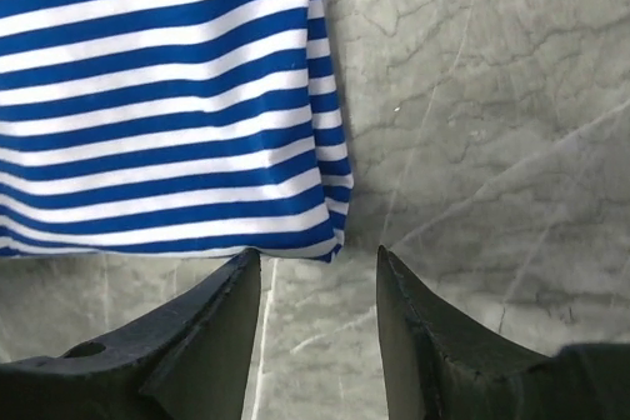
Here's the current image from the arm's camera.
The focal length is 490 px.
[INFO] lateral correction for the striped cloth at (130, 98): Left.
[INFO] the striped cloth ahead of fingertips along the gripper's pointing direction: 1 inch.
